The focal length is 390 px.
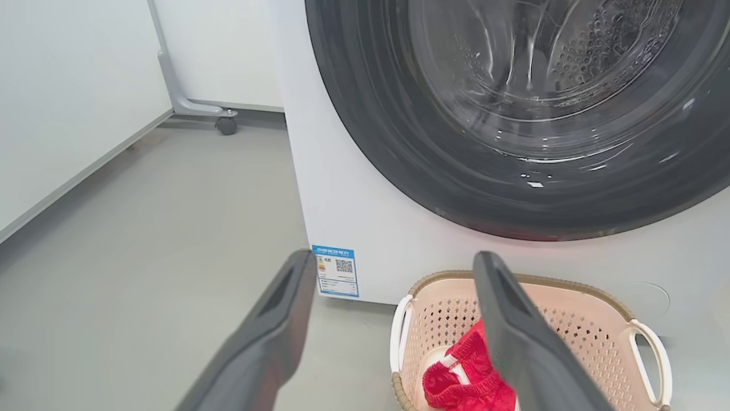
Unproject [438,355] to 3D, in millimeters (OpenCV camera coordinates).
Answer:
(101, 207, 526)

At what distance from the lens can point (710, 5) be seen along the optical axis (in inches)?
12.82

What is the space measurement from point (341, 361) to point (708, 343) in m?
0.577

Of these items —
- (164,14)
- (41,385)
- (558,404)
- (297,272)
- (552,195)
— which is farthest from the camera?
(164,14)

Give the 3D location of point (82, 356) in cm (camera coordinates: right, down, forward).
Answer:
(-41.9, 22.5, 60.1)

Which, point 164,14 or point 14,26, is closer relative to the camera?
point 14,26

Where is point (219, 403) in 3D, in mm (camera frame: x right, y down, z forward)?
(-23, 31, 63)

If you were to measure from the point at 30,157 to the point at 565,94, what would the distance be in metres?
0.911

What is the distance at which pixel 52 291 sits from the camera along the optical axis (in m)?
0.710

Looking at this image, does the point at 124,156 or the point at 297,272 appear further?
the point at 124,156

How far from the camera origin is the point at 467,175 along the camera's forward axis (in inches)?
16.59

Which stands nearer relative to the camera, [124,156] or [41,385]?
[41,385]

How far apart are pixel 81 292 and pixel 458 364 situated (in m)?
0.653

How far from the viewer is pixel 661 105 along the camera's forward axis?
1.220ft

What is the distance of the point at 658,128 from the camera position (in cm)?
36.2

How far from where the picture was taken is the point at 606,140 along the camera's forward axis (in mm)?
404

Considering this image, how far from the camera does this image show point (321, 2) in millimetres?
369

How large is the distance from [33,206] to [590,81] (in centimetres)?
95.3

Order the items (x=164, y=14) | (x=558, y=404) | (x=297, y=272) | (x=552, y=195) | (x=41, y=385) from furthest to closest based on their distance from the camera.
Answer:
(x=164, y=14), (x=41, y=385), (x=552, y=195), (x=297, y=272), (x=558, y=404)

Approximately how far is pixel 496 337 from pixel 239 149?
1128 mm

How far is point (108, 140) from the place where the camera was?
962 mm

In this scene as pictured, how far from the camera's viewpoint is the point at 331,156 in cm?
49.6

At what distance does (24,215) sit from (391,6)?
785mm
